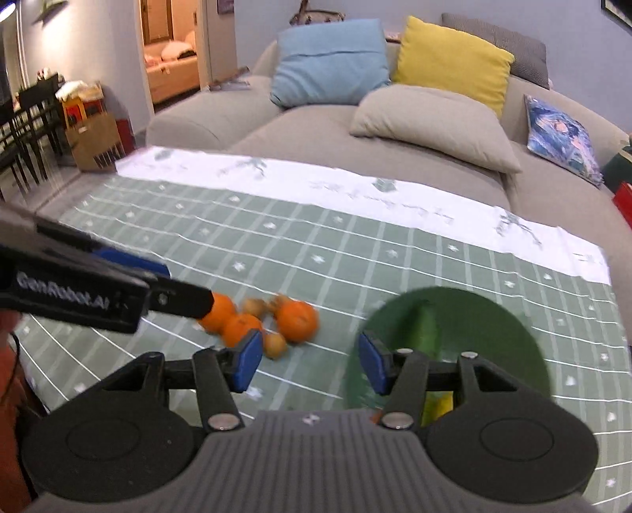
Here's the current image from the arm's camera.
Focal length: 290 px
Distance from the grey sofa @ <316, 130> to the bowl @ <486, 319>?
Estimated: 66.3 cm.
Distance from the oranges @ <298, 319> to the spot at pixel <406, 64>?
Estimated: 103.3 cm.
Distance from the paper bag @ <95, 146> to the spot at pixel <169, 303>?
Estimated: 199.8 cm.
Distance from the spot at pixel <431, 188> to the spot at pixel <119, 133>?
Estimated: 206.9 cm.
Distance from the spot at pixel <251, 63> to the spot at pixel <203, 260>?
Estimated: 140.9 cm.
